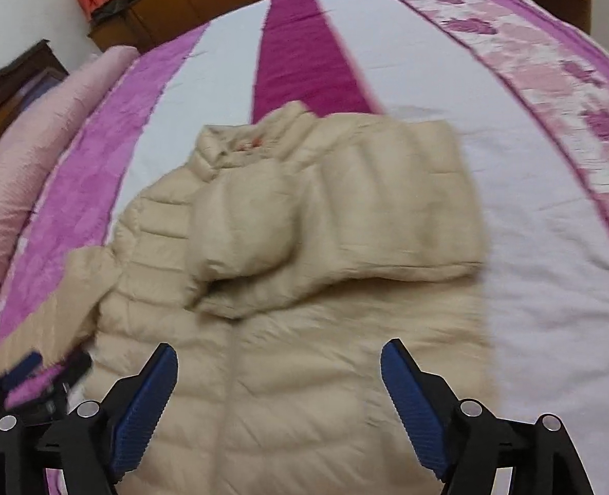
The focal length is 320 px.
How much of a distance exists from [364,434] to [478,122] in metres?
0.357

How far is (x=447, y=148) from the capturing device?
260 millimetres

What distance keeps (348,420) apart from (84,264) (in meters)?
0.407

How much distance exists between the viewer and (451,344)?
20.3 cm

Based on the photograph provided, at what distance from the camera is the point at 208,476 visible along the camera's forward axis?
19.0 centimetres

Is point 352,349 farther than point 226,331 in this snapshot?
No

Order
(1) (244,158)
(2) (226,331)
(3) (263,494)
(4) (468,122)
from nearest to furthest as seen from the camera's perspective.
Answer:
(3) (263,494) → (2) (226,331) → (4) (468,122) → (1) (244,158)

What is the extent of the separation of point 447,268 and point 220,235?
0.624 ft

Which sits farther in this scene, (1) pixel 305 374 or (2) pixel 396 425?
(1) pixel 305 374

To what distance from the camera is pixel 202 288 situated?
268mm

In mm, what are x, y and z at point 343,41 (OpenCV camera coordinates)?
(88, -420, 533)

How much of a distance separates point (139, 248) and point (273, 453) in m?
0.307

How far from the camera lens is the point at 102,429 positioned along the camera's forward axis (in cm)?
5.9

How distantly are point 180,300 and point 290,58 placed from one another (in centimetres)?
51.2

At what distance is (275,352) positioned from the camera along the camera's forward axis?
242 millimetres

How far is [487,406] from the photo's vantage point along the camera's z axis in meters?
0.169

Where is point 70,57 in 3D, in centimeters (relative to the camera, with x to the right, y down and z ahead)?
(-146.3, -127.4, 130.5)

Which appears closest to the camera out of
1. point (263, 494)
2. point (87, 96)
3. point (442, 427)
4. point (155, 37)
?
point (442, 427)

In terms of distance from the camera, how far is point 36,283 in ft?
1.540

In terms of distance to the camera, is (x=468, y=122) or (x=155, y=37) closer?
(x=468, y=122)

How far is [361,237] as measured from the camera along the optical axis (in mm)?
247

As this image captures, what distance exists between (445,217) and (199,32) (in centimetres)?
130.8

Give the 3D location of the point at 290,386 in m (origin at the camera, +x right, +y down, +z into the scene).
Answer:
(-0.010, 0.106, 0.223)
